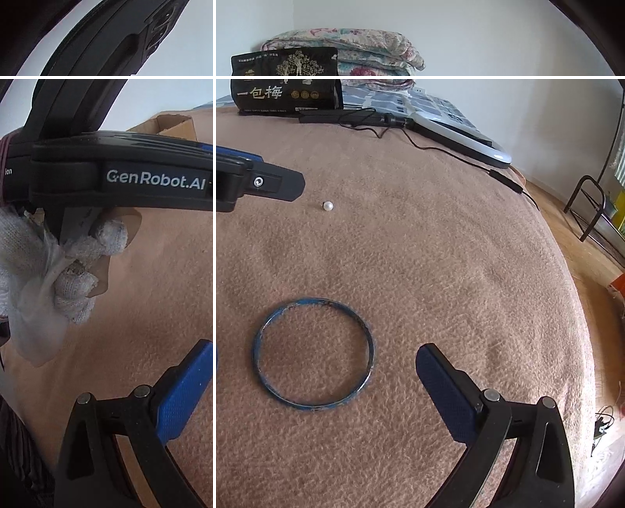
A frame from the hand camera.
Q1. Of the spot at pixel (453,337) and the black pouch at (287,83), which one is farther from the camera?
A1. The black pouch at (287,83)

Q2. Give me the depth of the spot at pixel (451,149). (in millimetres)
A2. 352 mm

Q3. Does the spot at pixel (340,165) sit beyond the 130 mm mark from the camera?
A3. Yes

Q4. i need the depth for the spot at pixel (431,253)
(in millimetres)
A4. 182 mm

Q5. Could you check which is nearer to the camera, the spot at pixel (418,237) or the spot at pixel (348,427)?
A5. The spot at pixel (348,427)

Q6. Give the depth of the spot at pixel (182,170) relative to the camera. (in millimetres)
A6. 66 mm

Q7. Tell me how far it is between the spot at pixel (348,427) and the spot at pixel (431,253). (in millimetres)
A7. 146 mm

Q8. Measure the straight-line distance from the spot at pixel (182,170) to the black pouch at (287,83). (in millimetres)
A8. 445 mm

